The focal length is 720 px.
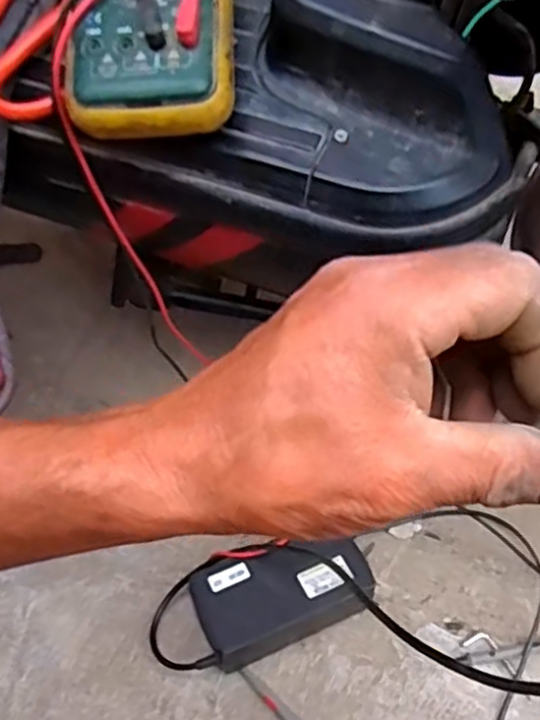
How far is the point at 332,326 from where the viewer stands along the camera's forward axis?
0.199 meters

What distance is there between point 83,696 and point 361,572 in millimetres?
268

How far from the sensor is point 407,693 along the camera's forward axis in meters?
0.593

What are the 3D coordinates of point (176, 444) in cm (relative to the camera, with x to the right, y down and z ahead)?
(-2.7, 2.5, 21.1)

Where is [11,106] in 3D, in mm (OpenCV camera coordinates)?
(-152, -147, 468)

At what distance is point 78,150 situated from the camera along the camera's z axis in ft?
1.562

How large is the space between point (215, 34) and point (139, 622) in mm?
475

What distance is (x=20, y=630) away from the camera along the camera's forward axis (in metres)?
0.638

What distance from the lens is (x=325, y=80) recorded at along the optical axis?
1.452 ft

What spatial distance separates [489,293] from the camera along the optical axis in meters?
0.198

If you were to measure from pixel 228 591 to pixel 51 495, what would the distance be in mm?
430

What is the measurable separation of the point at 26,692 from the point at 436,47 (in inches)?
22.96

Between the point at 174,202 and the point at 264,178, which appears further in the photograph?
the point at 174,202

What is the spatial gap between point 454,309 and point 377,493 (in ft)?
0.180

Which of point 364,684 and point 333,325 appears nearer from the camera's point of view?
point 333,325

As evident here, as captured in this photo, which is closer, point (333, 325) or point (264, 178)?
point (333, 325)

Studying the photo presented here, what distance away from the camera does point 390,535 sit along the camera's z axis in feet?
2.261

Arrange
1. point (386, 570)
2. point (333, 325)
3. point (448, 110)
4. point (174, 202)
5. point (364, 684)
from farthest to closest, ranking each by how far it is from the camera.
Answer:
point (386, 570) → point (364, 684) → point (174, 202) → point (448, 110) → point (333, 325)

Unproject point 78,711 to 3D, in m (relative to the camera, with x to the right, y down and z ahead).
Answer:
(-0.167, 0.305, 0.595)

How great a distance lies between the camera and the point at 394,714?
58.1cm

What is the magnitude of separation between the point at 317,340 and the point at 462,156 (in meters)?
0.257

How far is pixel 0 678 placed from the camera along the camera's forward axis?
2.016ft

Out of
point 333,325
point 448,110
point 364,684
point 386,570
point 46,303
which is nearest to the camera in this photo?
point 333,325
